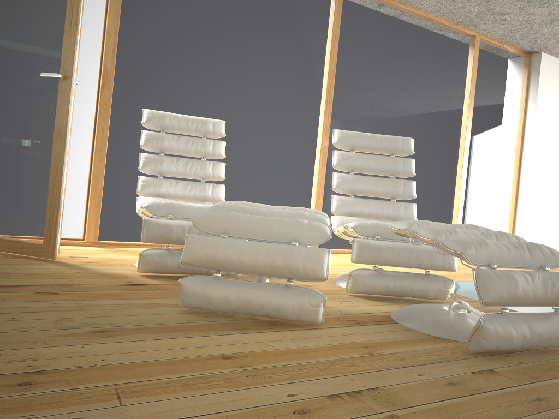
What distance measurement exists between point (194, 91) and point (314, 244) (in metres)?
2.19

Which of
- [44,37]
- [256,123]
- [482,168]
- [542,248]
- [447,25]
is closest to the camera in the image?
[542,248]

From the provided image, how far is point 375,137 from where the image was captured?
3.27m

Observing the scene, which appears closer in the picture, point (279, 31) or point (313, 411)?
point (313, 411)

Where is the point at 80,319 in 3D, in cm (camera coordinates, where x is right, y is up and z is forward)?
(-67, -42, 163)

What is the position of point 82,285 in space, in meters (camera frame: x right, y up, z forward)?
(-0.88, -0.40, 2.16)

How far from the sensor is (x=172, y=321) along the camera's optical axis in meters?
1.72

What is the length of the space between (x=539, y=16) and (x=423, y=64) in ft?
3.77

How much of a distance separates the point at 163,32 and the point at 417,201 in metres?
2.94

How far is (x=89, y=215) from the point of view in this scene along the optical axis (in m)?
3.34

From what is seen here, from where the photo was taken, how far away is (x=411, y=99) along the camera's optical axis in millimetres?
4842

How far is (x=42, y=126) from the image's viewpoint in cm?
268

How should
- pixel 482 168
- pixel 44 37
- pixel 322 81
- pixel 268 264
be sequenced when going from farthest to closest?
pixel 482 168 → pixel 322 81 → pixel 44 37 → pixel 268 264

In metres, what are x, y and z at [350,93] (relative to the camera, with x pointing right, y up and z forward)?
(0.66, 0.94, 4.45)

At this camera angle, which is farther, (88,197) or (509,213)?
(509,213)

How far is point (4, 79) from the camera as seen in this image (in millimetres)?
2750

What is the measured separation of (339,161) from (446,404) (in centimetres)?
209

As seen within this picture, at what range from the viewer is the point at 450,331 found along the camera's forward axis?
1.88 m

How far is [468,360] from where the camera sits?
161cm

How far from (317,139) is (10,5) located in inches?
98.1

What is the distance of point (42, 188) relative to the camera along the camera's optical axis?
2671 mm

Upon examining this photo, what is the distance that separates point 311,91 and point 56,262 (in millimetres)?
2534

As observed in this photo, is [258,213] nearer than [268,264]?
No
